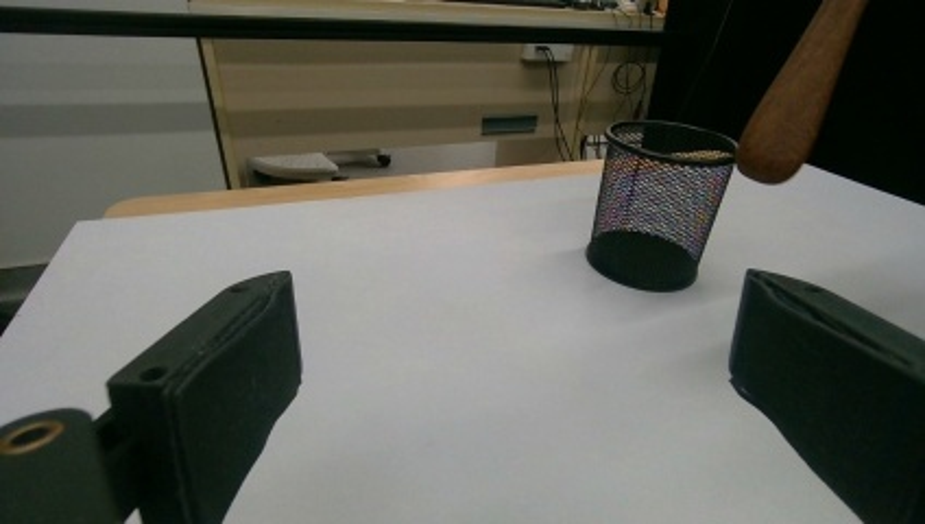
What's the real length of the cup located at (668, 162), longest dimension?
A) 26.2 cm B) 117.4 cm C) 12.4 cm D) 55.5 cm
C
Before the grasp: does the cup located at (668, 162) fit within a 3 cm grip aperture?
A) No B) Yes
A
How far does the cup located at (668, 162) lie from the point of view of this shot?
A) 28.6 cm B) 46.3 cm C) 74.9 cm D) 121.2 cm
A
